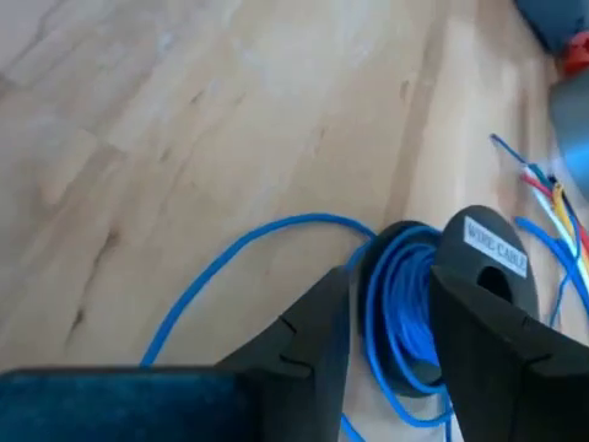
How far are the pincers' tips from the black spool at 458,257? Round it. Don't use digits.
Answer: three centimetres
